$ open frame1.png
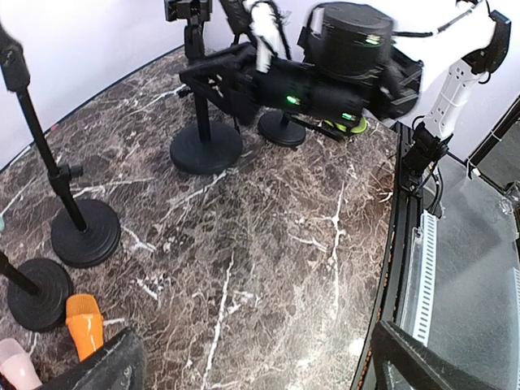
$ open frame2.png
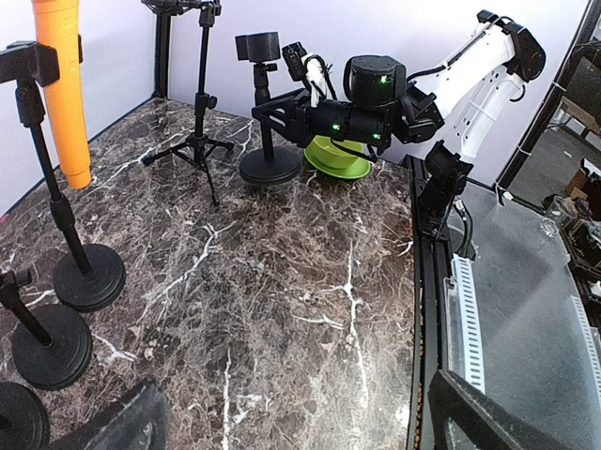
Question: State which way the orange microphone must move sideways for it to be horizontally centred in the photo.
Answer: right

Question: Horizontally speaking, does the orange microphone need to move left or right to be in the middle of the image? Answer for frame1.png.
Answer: right

